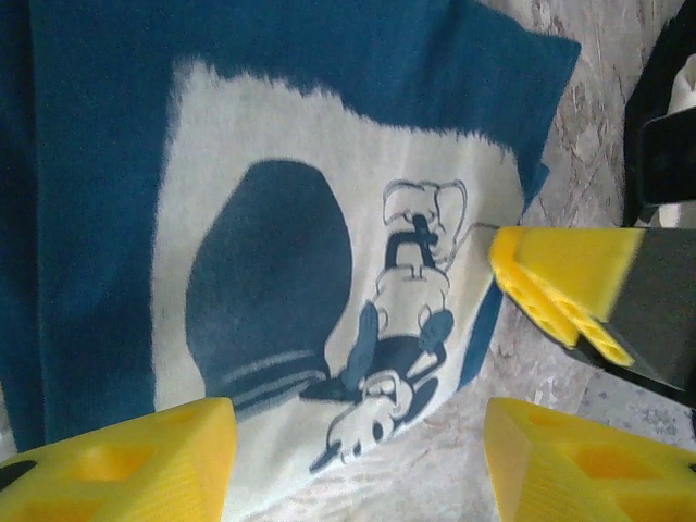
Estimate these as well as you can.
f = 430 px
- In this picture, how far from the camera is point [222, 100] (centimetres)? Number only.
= 10.7
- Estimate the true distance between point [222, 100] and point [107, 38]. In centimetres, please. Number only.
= 2.7
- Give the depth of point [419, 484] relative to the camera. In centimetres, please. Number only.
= 33.7
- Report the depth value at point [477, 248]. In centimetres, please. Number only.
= 19.7
